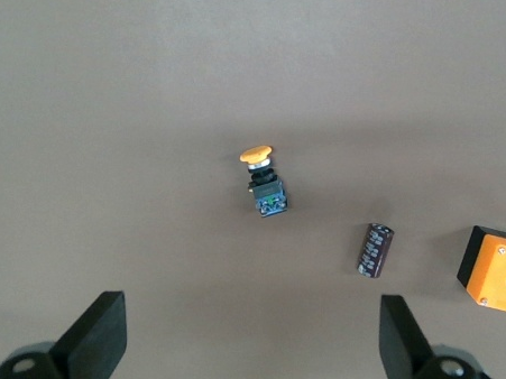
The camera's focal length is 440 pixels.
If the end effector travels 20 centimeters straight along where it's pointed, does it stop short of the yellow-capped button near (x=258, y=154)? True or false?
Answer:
true
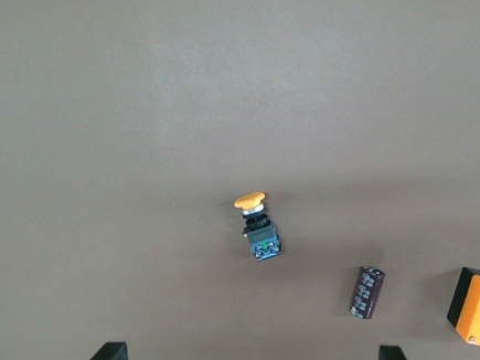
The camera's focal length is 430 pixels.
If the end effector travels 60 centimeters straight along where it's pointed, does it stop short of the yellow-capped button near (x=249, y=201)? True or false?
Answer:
false
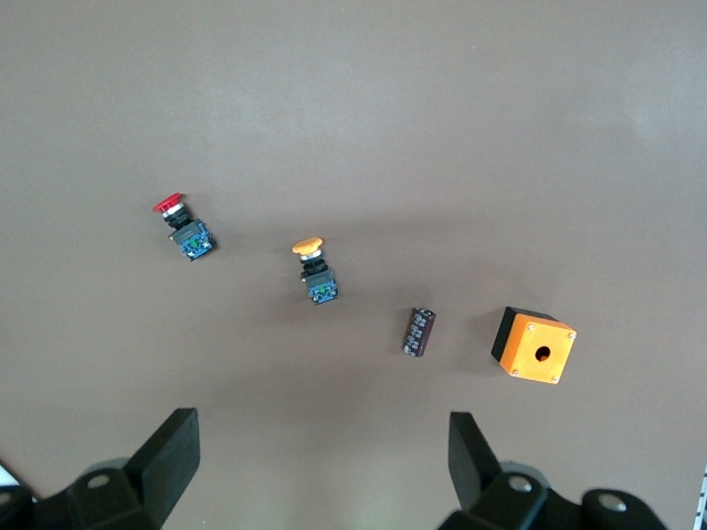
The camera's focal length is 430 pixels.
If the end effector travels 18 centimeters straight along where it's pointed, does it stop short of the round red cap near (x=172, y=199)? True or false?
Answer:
true
